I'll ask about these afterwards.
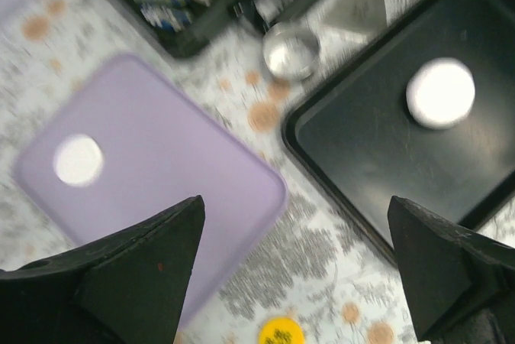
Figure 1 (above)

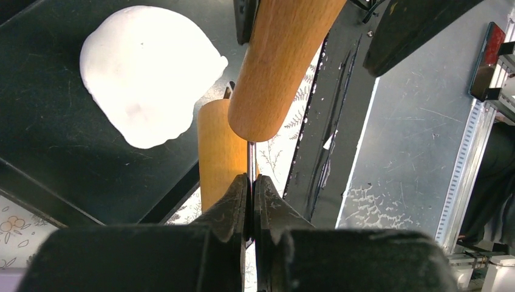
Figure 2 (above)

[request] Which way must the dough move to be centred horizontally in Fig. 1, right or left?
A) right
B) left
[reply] B
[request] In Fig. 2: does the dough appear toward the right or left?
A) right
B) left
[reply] B
